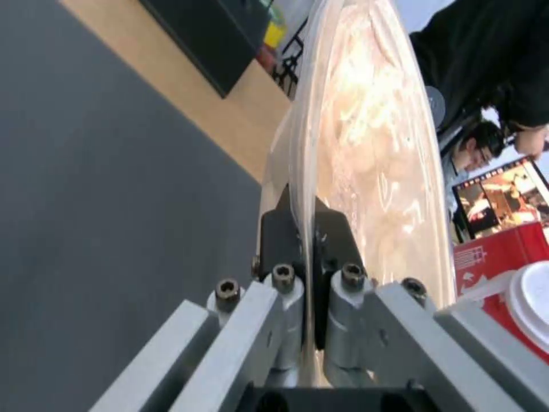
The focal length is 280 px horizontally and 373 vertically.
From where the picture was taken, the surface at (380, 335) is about 0.08 metres away.
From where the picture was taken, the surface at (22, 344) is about 0.20 metres away.
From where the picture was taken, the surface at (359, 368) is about 0.10 metres away.
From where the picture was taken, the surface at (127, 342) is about 0.24 metres away.
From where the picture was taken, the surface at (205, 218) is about 0.36 metres away.
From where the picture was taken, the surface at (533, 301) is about 0.29 metres away.
